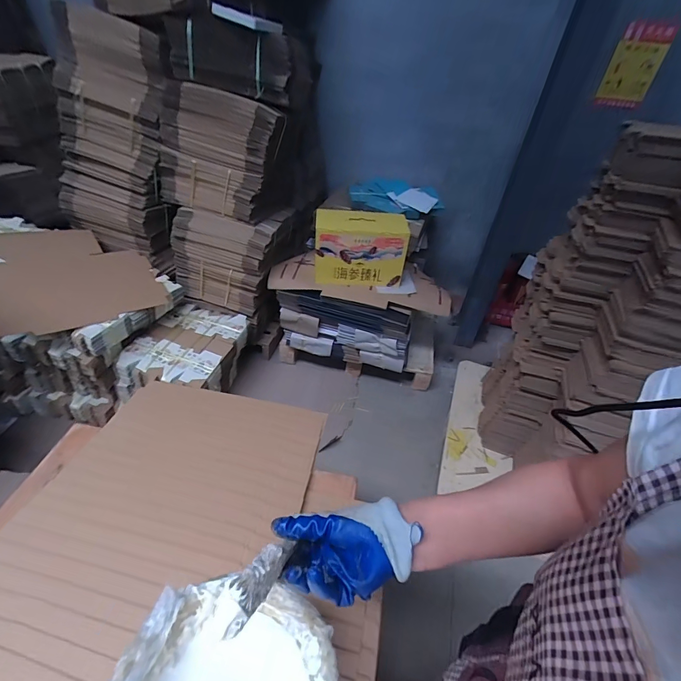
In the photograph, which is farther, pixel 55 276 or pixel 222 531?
pixel 55 276

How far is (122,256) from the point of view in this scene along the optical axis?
1644 millimetres

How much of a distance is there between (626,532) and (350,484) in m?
0.518

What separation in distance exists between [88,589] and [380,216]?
155.0 cm

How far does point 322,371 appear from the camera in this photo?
205.2 centimetres

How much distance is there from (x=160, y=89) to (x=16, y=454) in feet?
5.314

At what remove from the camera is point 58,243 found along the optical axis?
1.556 metres

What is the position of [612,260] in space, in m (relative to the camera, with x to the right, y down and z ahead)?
(0.799, -0.237, 1.063)

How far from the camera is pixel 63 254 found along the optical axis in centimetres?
152.6

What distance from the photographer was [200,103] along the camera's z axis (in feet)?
4.405

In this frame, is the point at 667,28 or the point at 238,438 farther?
the point at 667,28

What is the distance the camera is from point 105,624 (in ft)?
1.553

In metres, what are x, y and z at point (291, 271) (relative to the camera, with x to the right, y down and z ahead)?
(-0.235, -0.331, 1.729)

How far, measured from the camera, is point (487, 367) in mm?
1944

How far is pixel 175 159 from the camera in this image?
148.9 cm

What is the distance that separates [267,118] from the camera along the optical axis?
1327 millimetres

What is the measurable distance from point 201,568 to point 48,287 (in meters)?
1.387

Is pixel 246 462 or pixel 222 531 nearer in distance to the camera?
pixel 222 531

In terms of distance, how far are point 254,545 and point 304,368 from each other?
4.935 ft

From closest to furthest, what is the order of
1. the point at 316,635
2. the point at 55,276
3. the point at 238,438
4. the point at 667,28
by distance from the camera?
the point at 316,635
the point at 238,438
the point at 55,276
the point at 667,28

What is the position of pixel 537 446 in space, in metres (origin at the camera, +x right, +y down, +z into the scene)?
(0.782, 0.422, 1.436)

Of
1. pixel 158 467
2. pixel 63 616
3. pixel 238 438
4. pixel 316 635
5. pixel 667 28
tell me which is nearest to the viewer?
pixel 316 635

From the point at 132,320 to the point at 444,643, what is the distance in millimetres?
1576
